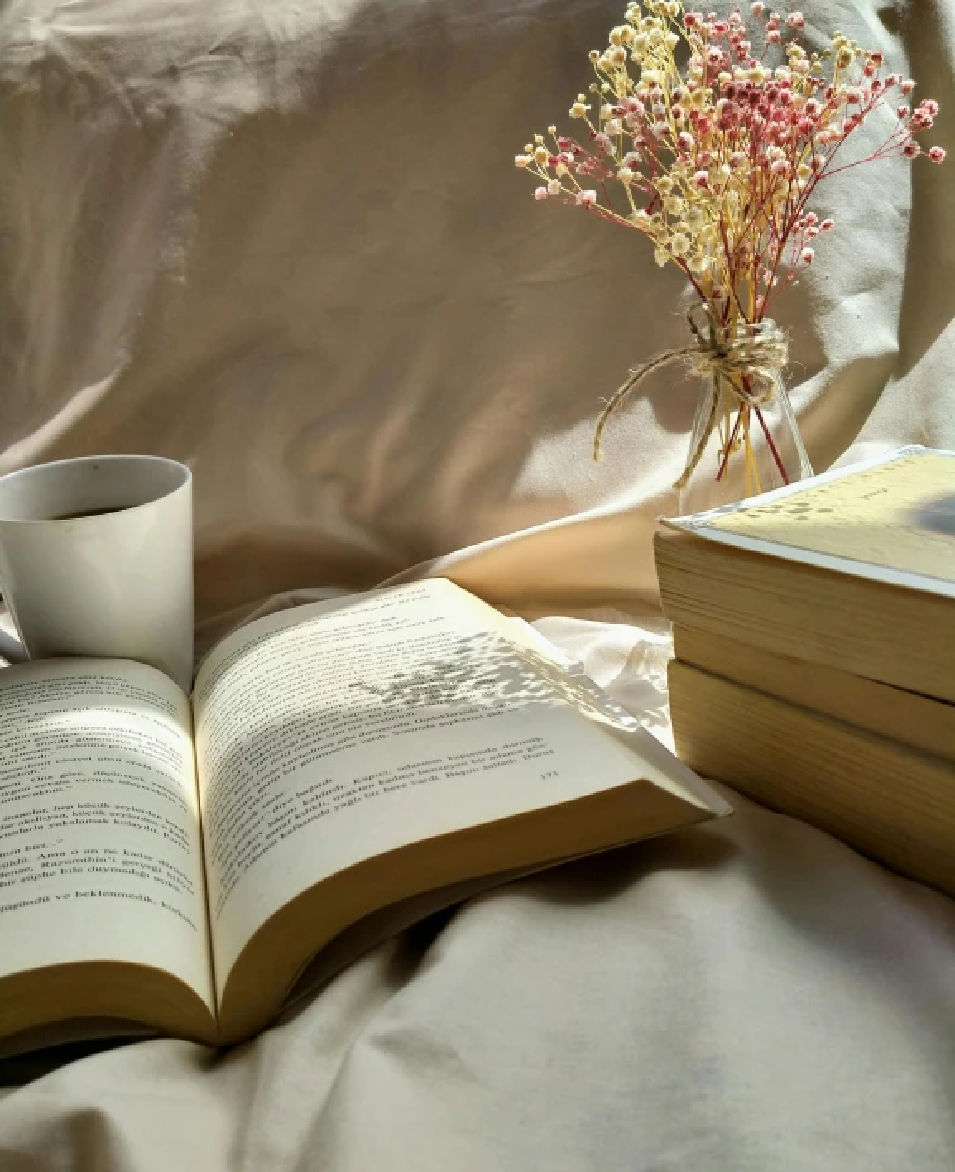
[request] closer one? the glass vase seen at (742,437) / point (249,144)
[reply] glass vase seen at (742,437)
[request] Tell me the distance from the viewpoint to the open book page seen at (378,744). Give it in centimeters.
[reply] 61.1
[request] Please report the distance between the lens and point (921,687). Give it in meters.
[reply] 0.542
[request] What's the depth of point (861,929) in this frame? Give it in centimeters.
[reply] 54.3
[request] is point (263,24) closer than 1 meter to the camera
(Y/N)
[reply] Y
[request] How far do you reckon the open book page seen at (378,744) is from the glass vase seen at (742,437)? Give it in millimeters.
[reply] 204
